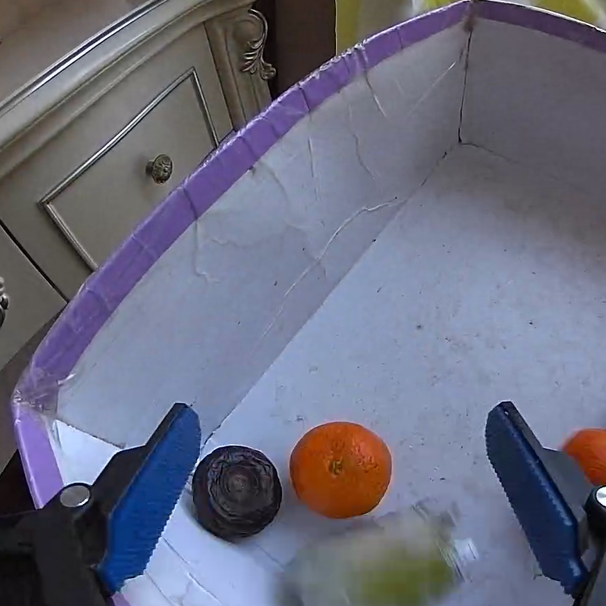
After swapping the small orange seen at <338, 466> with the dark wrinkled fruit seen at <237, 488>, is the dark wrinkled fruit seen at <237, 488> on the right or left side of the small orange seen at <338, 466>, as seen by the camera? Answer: right
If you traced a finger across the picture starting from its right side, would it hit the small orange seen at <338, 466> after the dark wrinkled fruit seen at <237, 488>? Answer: no
